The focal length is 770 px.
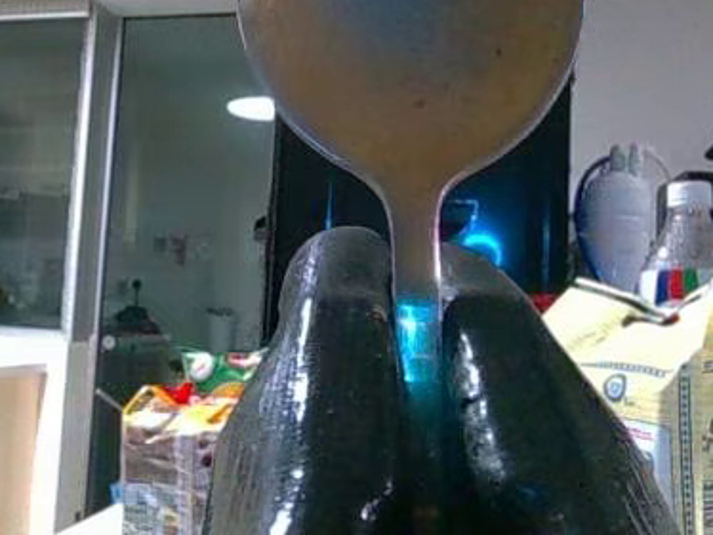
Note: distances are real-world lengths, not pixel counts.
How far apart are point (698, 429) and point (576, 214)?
14.89 inches

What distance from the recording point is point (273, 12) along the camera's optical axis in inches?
3.74

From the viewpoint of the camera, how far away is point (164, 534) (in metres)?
0.554

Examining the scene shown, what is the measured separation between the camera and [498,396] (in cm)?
6.6

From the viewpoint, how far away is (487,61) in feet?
0.307

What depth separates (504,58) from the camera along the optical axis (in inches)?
3.68

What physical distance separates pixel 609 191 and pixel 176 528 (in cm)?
47.8

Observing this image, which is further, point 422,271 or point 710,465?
point 710,465

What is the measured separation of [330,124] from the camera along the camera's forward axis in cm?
9.6

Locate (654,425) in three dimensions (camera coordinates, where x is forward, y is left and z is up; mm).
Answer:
(412, -156, -83)

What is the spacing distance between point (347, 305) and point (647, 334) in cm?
43.2

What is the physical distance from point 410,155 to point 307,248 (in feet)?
0.066

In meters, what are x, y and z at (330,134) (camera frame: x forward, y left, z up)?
(0.096, 0.003, 0.017)

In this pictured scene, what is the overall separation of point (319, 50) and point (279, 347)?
0.041m

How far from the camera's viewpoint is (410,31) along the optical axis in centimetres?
9.3

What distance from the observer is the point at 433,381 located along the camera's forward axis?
80 millimetres

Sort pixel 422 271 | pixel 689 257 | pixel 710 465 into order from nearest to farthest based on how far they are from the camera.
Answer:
pixel 422 271 → pixel 710 465 → pixel 689 257

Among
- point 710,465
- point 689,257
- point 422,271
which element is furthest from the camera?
point 689,257

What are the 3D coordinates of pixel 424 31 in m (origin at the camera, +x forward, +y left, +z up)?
(0.093, -0.008, 0.029)

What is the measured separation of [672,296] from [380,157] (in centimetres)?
46.6

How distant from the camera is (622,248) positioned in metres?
0.698
